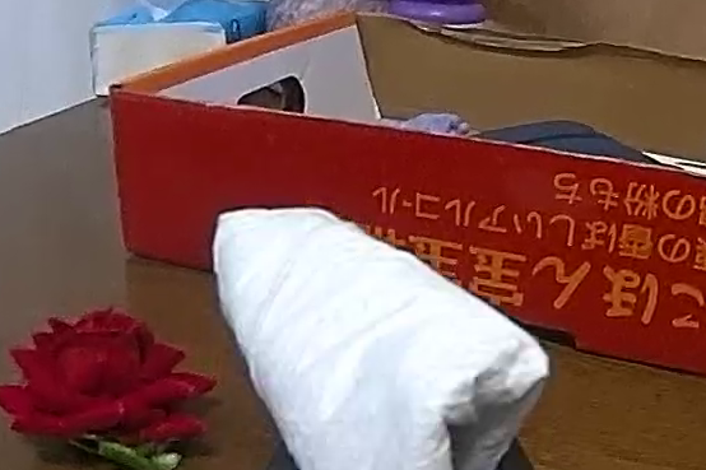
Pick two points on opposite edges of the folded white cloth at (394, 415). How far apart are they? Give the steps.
Physical size ≈ 3.5 cm
Edges: (296, 464), (540, 344)
Size in pixels = √((540 − 296)² + (464 − 344)²) = 272 px
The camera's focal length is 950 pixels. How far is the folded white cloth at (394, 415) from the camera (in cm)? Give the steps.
Distance = focal length × physical size / size in pixels = 950 × 3.5 / 272 = 12.2 cm
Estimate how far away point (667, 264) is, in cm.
29.3
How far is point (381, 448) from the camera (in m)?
0.110
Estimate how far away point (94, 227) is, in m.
0.415
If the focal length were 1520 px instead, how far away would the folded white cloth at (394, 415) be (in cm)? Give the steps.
Distance = focal length × physical size / size in pixels = 1520 × 3.5 / 272 = 19.6 cm
